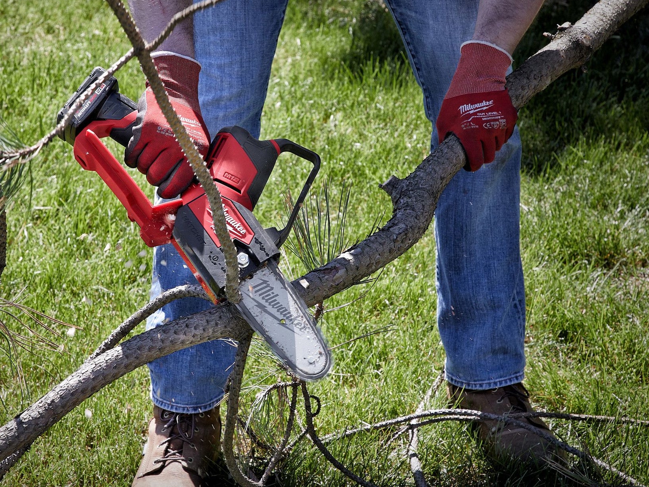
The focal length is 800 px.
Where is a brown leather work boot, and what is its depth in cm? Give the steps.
Pixel: (507, 432)
Edge pixels: (448, 383), (564, 464)
Span in the image = √((564 − 448)² + (464 − 383)²) = 141 px
Real span ≈ 21.5 cm
Distance from the camera = focal length × real span ÷ span in the image = 800 × 21.5 ÷ 141 = 122.0 cm
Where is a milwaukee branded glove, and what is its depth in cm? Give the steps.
Pixel: (158, 131)
Edge pixels: (159, 195), (180, 55)
Span in the image = √((180 − 159)² + (195 − 55)²) = 142 px
Real span ≈ 17.7 cm
Distance from the camera = focal length × real span ÷ span in the image = 800 × 17.7 ÷ 142 = 99.7 cm
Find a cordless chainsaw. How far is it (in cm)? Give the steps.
Pixel: (197, 219)
Edge pixels: (82, 84), (329, 366)
Span in the image = √((329 − 82)² + (366 − 84)²) = 375 px
Real span ≈ 45.0 cm
Distance from the camera = focal length × real span ÷ span in the image = 800 × 45.0 ÷ 375 = 96.0 cm
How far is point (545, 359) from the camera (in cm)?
138.9
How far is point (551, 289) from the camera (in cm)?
150.8
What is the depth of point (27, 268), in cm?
153.8
